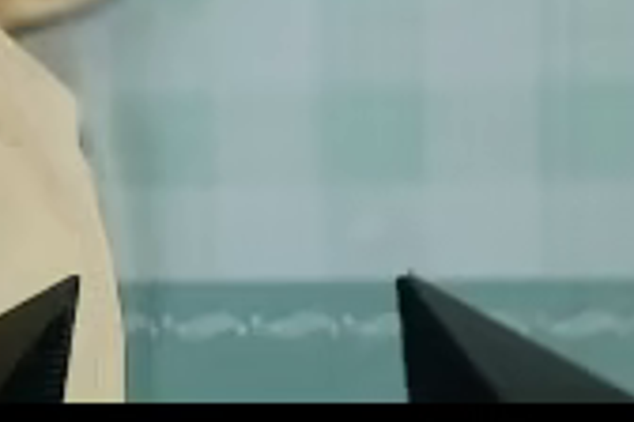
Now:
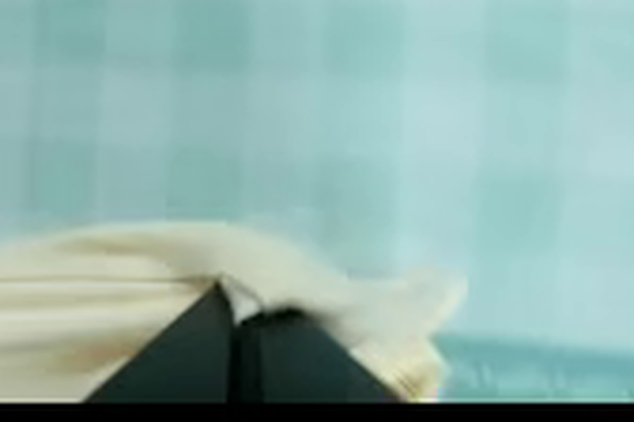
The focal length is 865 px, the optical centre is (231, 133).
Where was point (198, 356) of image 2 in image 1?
on the gripper
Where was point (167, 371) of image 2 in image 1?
on the gripper
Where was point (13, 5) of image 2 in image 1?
out of view
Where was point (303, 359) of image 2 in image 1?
on the gripper
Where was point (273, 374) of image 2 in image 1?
on the gripper
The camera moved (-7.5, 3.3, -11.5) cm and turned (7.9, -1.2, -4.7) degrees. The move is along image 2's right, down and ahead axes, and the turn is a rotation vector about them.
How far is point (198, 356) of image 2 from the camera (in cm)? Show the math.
Match in image 1: it moves with the camera, so can't triangulate
Depth ≈ 14.9 cm
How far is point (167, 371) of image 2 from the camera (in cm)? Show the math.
Match in image 1: it moves with the camera, so can't triangulate
Depth ≈ 14.2 cm
